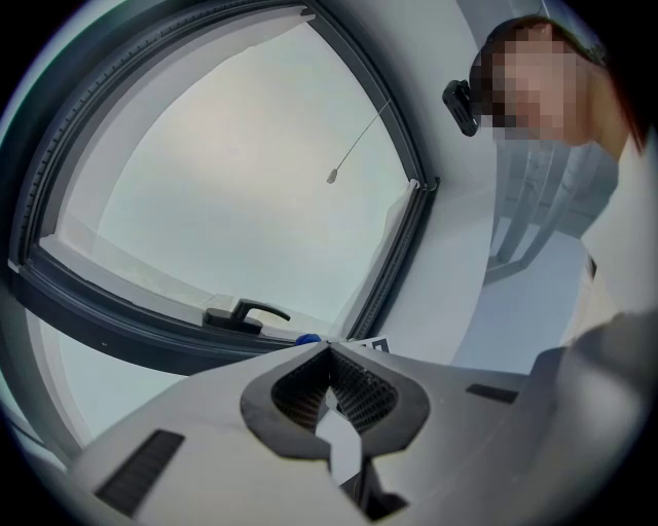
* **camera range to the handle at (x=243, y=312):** 266 mm
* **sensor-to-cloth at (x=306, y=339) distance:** 322 mm
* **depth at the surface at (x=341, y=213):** 396 mm
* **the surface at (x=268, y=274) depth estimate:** 315 mm
